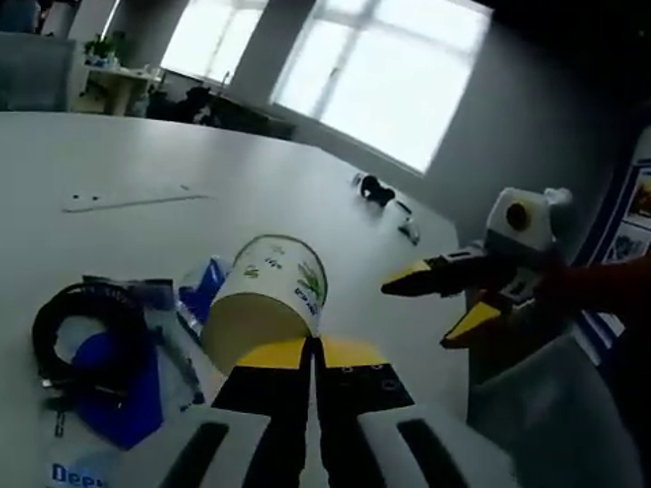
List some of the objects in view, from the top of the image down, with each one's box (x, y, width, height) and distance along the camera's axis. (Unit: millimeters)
green potted plant: [83, 34, 33, 31], 2232 mm
black cable coil: [31, 282, 120, 112], 212 mm

